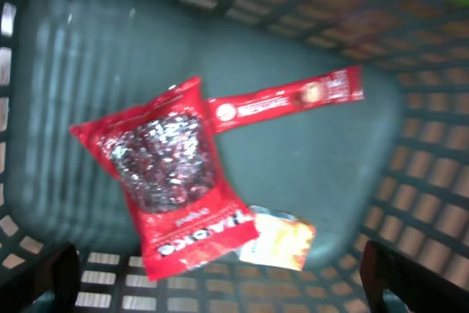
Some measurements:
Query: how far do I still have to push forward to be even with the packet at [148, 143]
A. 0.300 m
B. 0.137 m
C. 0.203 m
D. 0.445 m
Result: B
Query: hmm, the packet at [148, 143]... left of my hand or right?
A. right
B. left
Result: B
